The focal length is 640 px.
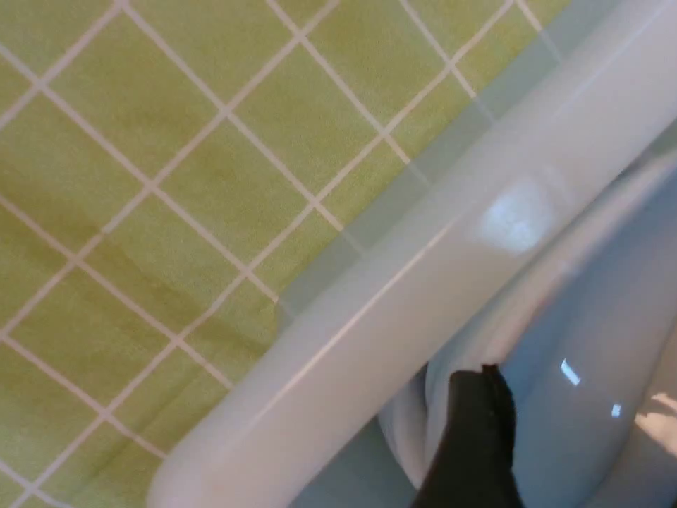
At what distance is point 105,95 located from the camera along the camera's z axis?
231mm

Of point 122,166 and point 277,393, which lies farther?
point 122,166

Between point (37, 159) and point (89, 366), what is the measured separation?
79mm

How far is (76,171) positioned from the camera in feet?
0.772

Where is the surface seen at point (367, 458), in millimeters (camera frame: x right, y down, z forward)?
(13, 92, 287)

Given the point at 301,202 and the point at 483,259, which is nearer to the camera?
the point at 483,259

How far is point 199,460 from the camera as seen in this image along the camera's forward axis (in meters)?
0.121

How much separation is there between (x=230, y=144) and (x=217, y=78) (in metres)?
0.024

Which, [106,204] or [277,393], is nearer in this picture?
[277,393]

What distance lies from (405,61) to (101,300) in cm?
14.8

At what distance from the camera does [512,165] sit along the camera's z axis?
11.7cm

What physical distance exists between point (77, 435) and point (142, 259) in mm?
74

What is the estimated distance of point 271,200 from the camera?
0.252 meters

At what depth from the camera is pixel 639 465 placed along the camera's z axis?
0.209 m

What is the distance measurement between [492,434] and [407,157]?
0.181 m

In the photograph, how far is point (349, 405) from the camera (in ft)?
0.401

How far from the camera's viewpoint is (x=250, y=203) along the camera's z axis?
25.1cm

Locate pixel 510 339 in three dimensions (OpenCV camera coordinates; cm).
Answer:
(3.5, 1.7, 12.7)

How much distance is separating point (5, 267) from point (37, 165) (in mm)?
38

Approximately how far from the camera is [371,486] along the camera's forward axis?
0.952ft

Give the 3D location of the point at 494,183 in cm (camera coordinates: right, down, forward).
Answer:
(2.9, -1.3, 11.8)
